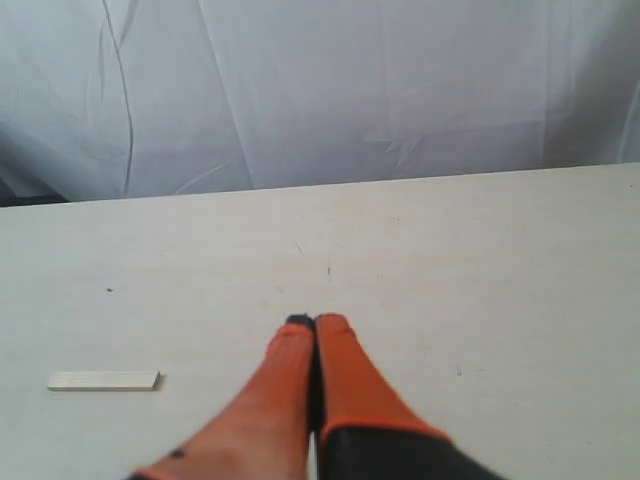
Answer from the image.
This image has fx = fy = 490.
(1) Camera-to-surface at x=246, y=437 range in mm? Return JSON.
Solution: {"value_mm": 68}
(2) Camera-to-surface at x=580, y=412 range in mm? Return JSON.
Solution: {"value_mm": 393}
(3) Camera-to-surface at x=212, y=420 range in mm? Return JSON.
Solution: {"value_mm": 434}
